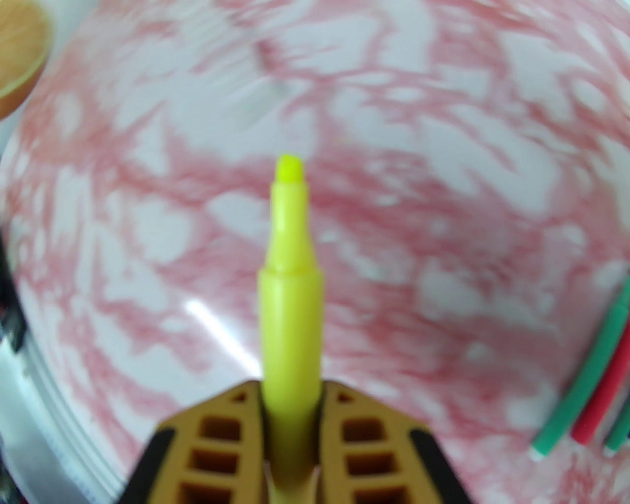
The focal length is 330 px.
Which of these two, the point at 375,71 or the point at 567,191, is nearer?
the point at 567,191

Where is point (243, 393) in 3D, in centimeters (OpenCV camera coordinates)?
(-1.4, 4.2, 8.1)

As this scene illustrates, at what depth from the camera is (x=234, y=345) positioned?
18.0cm

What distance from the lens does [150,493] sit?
0.042m

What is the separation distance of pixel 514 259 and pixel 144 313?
0.748 feet

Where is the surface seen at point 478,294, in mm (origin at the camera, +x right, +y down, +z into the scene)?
(91, 28, 143)

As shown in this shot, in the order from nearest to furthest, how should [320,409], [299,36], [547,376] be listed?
[320,409] < [547,376] < [299,36]

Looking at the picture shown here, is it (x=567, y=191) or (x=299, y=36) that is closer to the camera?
(x=567, y=191)

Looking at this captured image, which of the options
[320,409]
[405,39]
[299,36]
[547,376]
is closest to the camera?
[320,409]

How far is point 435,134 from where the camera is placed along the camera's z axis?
0.523 ft

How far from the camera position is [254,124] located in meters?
0.195

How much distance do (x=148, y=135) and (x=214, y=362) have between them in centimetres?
17.2

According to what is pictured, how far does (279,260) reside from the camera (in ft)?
0.241

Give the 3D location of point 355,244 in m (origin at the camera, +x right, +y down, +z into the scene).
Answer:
(0.031, 0.003, 0.166)

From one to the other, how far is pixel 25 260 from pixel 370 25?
0.416m

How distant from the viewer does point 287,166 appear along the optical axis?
7.5 cm

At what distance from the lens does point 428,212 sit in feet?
0.513

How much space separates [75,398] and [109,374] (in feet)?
0.255

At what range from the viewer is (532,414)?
0.393 ft

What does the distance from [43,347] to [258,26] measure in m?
0.369

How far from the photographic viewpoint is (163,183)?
0.213 meters

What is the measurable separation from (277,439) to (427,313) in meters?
0.103

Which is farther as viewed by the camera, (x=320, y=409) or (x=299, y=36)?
(x=299, y=36)
